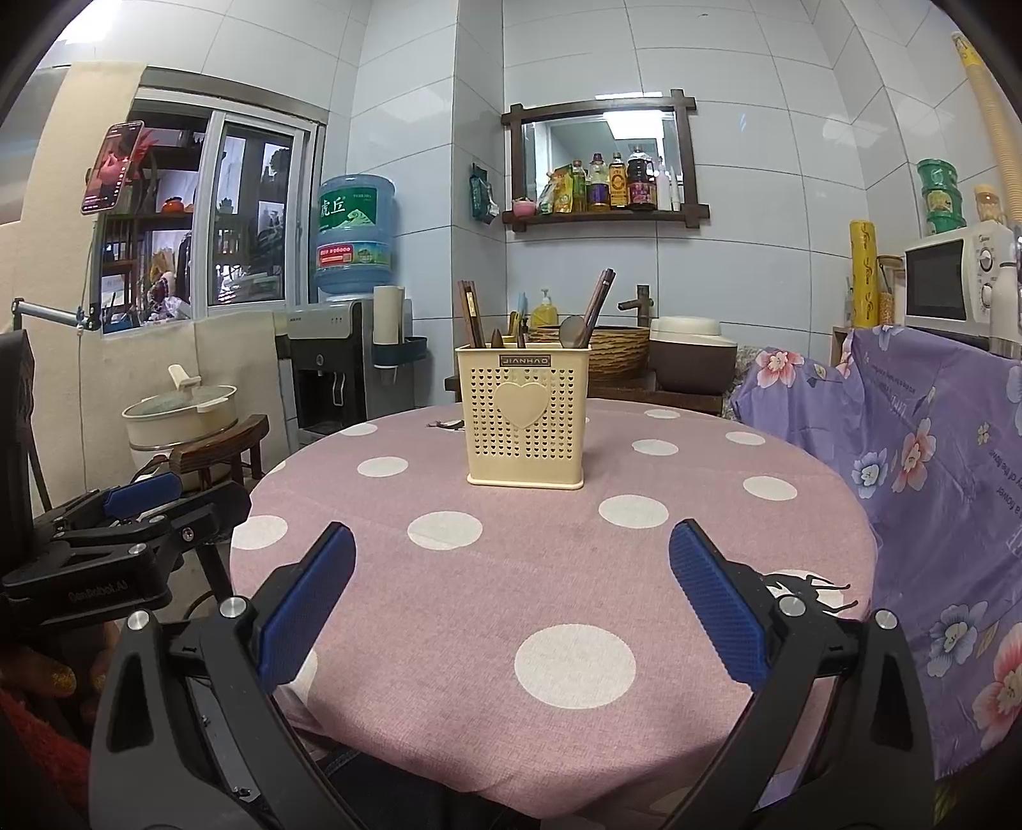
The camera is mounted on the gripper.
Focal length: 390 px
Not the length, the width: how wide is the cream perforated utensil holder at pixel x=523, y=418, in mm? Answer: That'd be about 131 millimeters.
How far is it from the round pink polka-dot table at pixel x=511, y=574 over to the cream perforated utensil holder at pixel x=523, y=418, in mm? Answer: Somewhere around 178 millimeters.
